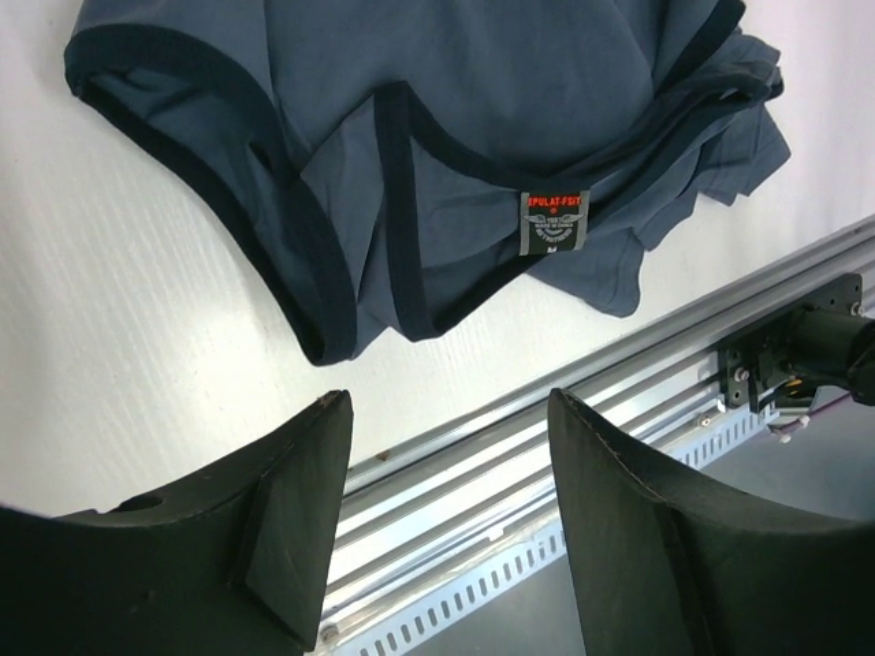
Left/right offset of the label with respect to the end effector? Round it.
6 cm right.

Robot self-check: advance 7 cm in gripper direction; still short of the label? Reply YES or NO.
YES.

